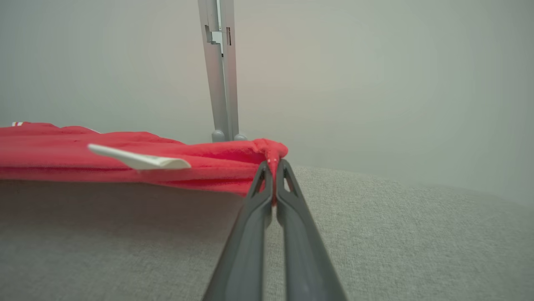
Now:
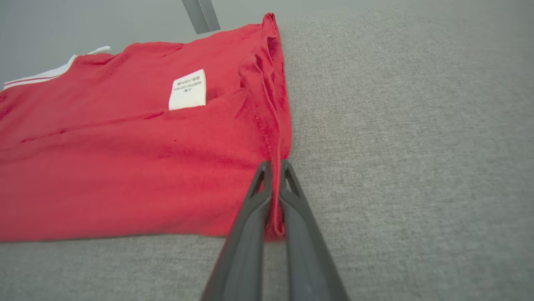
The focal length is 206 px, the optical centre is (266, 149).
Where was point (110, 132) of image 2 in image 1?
out of view
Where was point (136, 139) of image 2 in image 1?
out of view
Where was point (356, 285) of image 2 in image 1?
out of view
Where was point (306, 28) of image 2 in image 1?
[333, 231]
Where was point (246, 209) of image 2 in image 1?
on the gripper
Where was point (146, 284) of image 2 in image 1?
out of view
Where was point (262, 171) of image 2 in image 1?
on the gripper
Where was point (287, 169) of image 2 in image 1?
on the gripper
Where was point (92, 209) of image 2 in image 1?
out of view
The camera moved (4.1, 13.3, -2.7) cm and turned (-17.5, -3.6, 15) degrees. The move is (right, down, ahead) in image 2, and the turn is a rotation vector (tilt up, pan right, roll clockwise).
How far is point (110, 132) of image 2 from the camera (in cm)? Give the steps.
In image 1: out of view, so can't triangulate
Depth by eye ~ 15.0 cm
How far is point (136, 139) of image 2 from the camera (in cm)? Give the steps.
In image 1: out of view, so can't triangulate
Depth by eye ~ 14.2 cm
